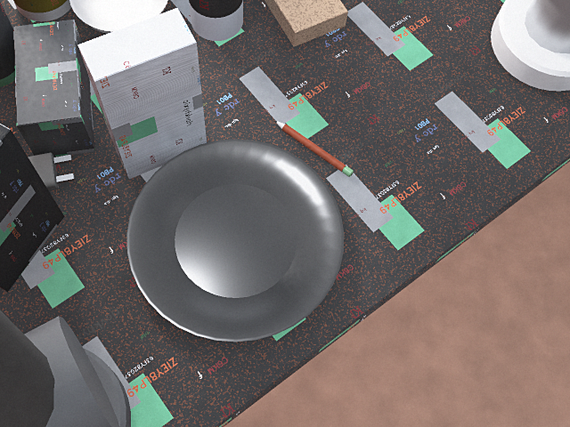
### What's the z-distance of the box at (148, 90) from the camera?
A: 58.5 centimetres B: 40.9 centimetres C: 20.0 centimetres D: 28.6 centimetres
A

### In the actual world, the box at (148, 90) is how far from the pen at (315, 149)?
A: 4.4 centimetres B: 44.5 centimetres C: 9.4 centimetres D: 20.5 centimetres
D

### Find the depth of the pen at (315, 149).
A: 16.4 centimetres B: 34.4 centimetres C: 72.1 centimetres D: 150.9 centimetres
C

